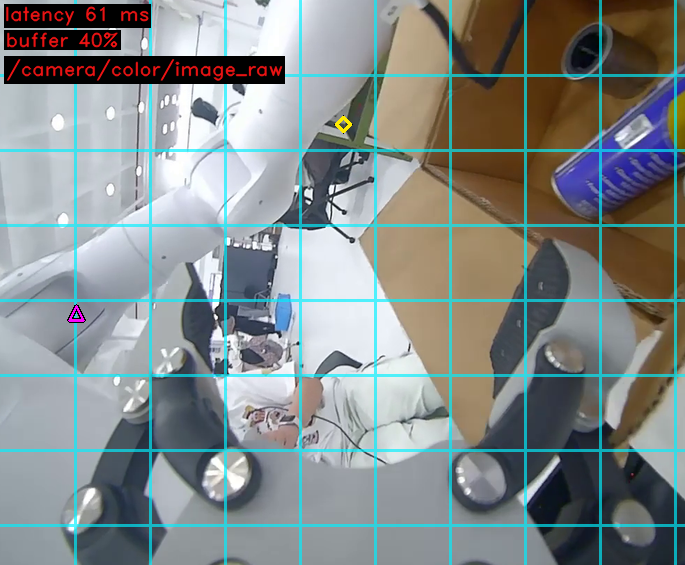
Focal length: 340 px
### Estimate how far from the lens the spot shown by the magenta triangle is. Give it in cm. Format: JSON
{"estimate_cm": 37.9}

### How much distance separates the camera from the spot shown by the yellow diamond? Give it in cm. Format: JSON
{"estimate_cm": 180.9}

